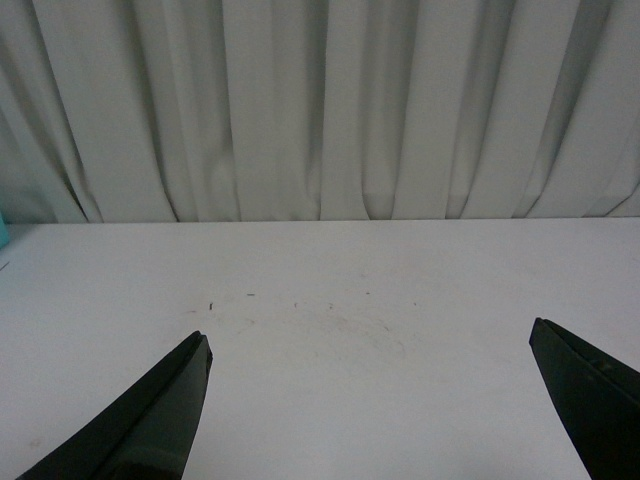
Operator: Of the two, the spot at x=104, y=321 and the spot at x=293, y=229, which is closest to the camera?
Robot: the spot at x=104, y=321
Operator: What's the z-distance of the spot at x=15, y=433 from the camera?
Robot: 365 mm
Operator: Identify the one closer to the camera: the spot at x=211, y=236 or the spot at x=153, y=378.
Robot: the spot at x=153, y=378
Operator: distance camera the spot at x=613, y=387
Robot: 73 mm
